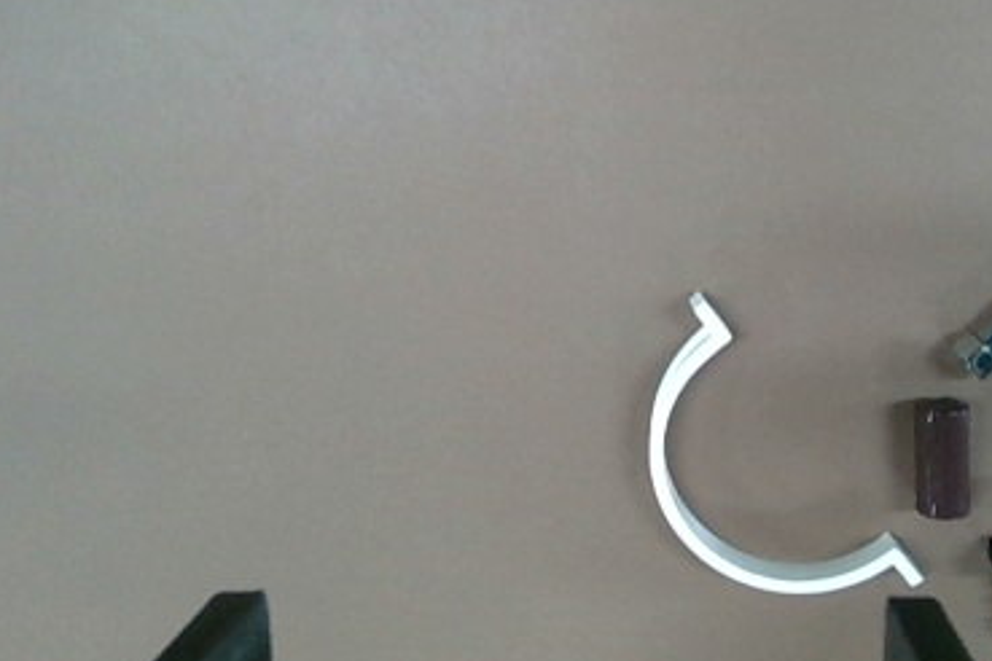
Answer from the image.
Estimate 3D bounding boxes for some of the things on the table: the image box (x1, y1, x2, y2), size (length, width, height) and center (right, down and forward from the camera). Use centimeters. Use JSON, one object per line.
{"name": "dark brown cylinder", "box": [914, 398, 970, 519], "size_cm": [6.1, 2.5, 2.5], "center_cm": [24.0, 6.8, 54.6]}

